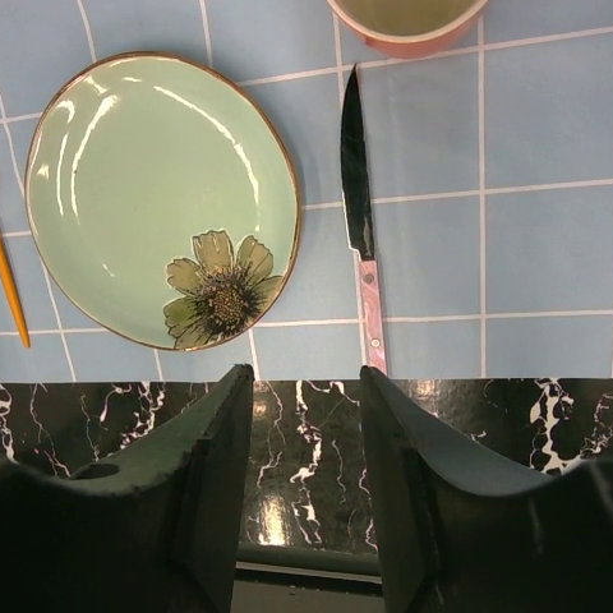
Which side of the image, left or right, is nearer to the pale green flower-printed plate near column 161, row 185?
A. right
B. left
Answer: B.
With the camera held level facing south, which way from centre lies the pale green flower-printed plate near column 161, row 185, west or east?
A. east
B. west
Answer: A.
